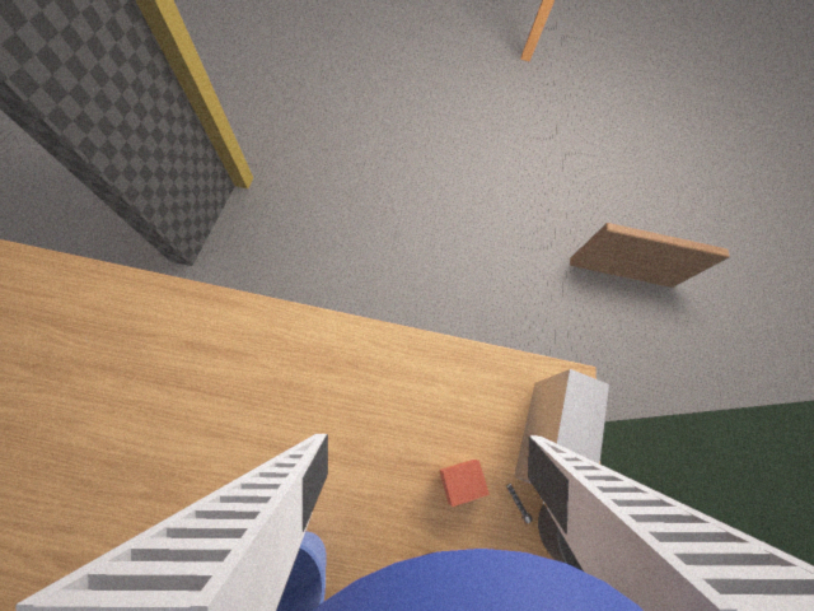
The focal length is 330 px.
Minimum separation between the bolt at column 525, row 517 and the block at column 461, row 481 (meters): 0.03 m
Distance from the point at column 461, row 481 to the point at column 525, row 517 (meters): 0.09 m
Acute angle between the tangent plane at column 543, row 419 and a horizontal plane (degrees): 90°
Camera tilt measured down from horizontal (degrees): 66°
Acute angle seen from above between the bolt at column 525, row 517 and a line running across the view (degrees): 62°
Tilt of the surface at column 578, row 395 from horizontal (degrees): 0°
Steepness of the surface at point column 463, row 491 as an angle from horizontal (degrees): 0°
